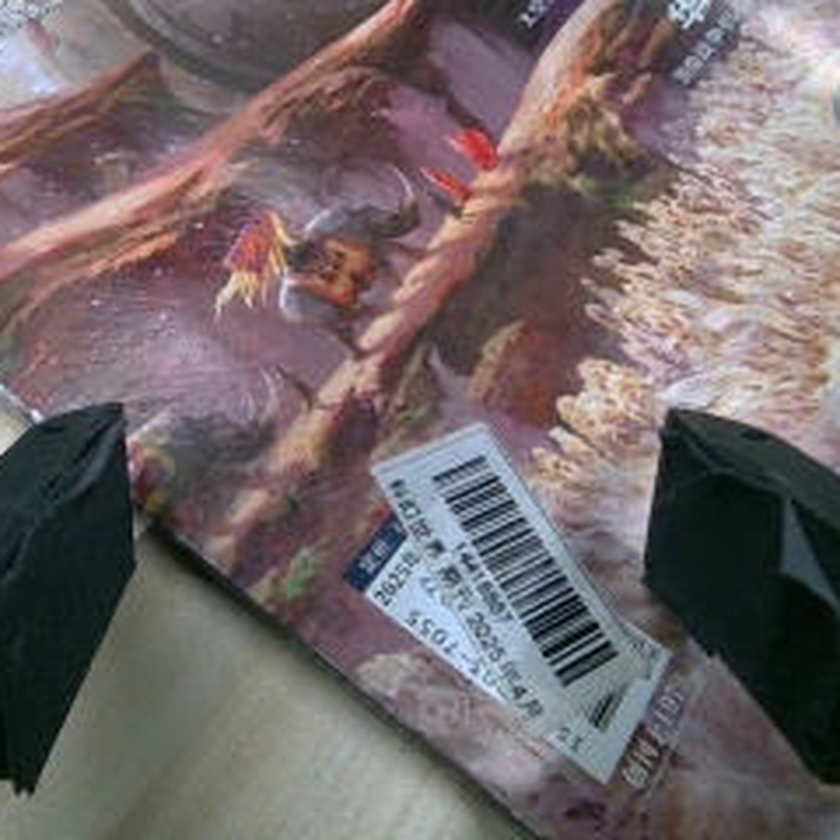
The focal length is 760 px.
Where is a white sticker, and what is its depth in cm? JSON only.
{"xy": [386, 575], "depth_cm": 10.0}
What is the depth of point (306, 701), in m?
0.10
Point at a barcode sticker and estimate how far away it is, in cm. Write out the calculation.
Pixel: (561, 656)
Endpoints: (433, 445), (590, 706)
Span in the image = sqrt((590 - 433)**2 + (706 - 445)**2) = 305 px
Real span ~ 4.0 cm
Depth = focal length * real span / span in the image = 760 * 4.0 / 305 = 10.0 cm
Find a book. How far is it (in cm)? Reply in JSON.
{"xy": [404, 236], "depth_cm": 13.0}
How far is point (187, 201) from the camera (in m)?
0.13
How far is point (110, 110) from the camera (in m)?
0.14
